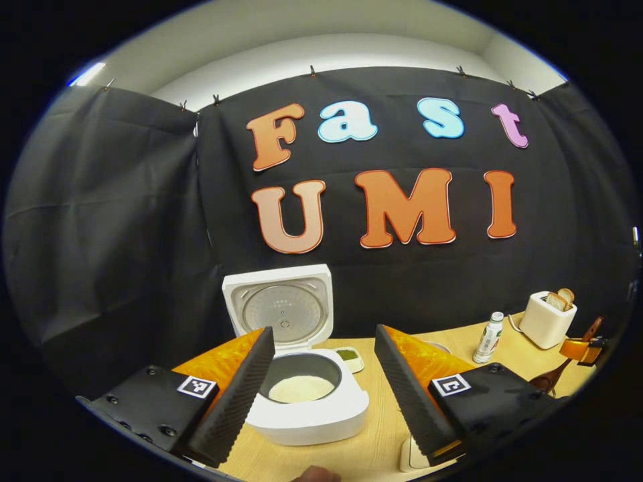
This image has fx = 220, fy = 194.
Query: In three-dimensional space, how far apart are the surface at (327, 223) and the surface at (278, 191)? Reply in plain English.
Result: Looks like 263 millimeters.
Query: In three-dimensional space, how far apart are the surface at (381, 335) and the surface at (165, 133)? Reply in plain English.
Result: Looks like 1212 millimeters.
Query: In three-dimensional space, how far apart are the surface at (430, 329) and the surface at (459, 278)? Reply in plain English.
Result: Looks like 255 millimeters.
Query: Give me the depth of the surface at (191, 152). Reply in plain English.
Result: I'd estimate 894 millimeters.
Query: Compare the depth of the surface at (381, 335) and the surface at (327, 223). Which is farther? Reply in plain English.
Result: Looks like the surface at (327, 223).
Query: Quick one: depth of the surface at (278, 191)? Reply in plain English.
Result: Estimated at 852 millimeters.
